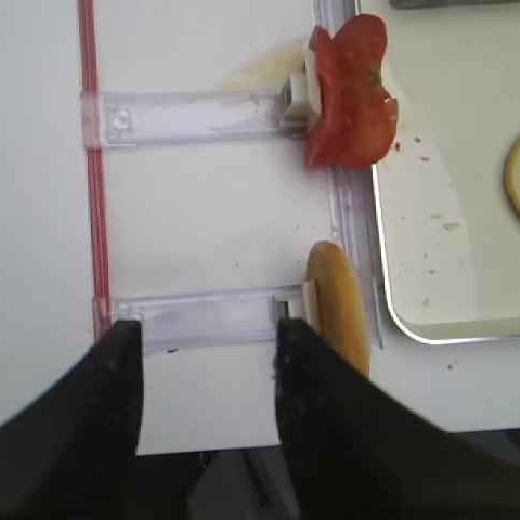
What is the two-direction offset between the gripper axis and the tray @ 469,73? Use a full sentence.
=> The alignment correction needed for the tray @ 469,73 in the gripper frame is 18.7 cm to the right and 3.9 cm up.
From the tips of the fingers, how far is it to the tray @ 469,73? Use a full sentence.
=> Measured from the fingertips, the tray @ 469,73 is 34.5 cm away.
